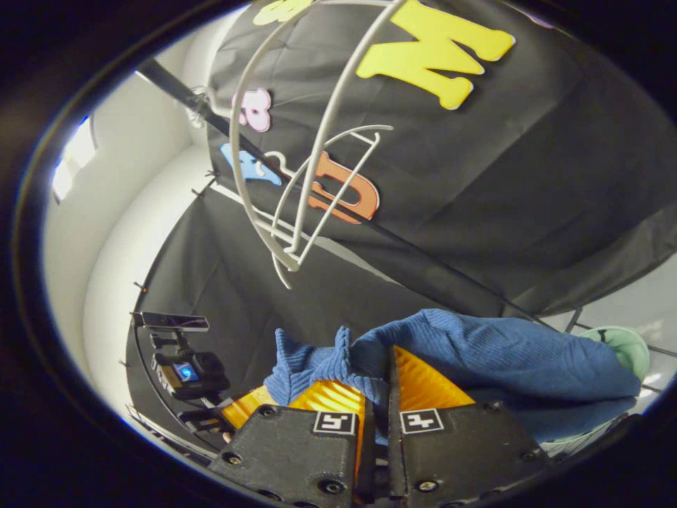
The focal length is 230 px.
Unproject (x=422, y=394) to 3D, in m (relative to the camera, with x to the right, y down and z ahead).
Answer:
(0.036, 0.075, 0.081)

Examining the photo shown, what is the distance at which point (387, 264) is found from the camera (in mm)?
1000

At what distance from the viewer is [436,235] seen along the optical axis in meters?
0.739

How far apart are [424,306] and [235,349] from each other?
3.393ft

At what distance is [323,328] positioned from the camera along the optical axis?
91.2 cm

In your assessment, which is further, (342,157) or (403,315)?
(403,315)

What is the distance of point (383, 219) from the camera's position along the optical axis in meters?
0.802

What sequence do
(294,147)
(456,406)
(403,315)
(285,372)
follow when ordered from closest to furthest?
(456,406) < (285,372) < (294,147) < (403,315)

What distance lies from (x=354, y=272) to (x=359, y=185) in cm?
41.6

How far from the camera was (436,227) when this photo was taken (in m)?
0.710

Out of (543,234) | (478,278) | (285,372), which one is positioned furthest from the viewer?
(478,278)

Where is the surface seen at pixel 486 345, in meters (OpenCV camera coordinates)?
(0.104, 0.076, 0.124)

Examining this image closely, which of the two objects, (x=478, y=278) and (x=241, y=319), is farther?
(x=241, y=319)

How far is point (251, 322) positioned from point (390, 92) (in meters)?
1.126

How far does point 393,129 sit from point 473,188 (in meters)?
0.294

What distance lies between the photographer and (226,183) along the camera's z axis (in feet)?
3.459

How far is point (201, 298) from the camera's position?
3.281ft

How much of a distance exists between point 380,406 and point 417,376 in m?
0.029

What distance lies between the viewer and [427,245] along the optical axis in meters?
0.800

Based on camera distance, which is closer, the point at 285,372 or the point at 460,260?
the point at 285,372

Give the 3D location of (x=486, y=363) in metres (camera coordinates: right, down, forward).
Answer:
(0.101, 0.090, 0.116)

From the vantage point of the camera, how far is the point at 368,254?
1003 millimetres

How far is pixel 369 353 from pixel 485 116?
58.2 centimetres
